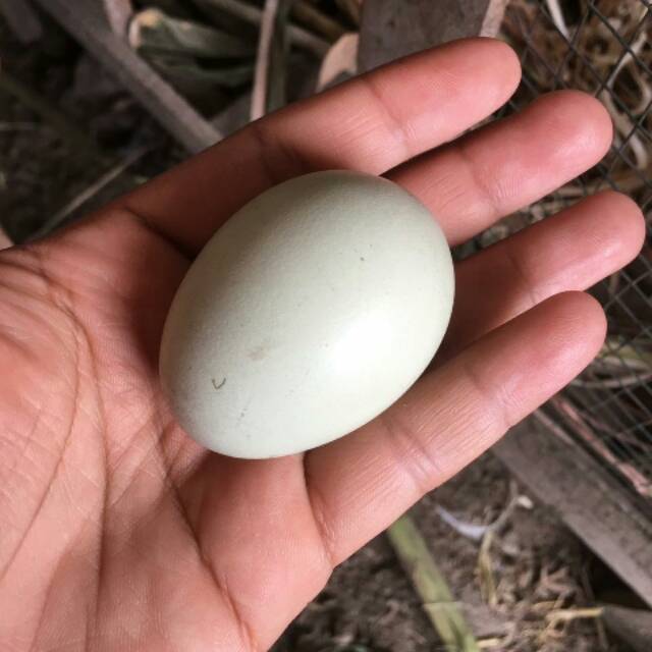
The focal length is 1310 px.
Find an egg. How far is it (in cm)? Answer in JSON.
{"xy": [307, 315], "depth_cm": 21.1}
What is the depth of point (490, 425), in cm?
23.6
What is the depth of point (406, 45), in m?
0.270
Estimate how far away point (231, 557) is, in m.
0.228
